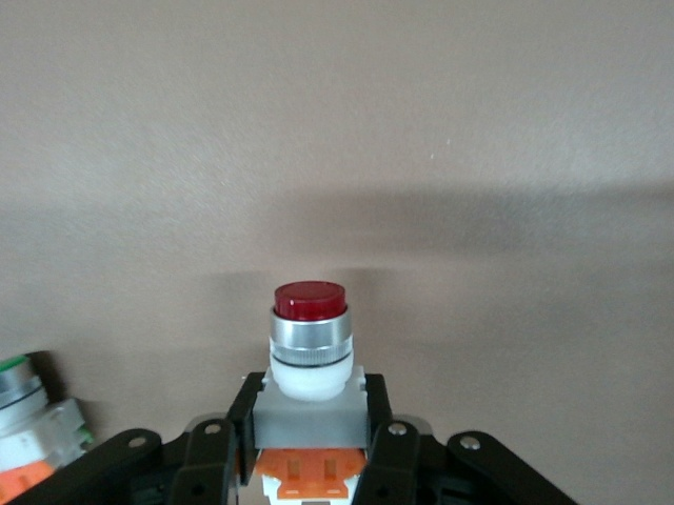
camera-nearest of the point at <86, 230> and the point at <206, 482>: The point at <206, 482>
the point at <539, 136> depth (from camera): 0.188 m
the point at <141, 271> distance to camera: 0.191 m
camera distance the point at <44, 223> minus the point at <296, 372>: 0.058 m
estimated 3D distance, the point at <539, 136> to the point at <296, 372>: 0.153 m
sensor-to-point at <121, 239> distance: 0.189 m
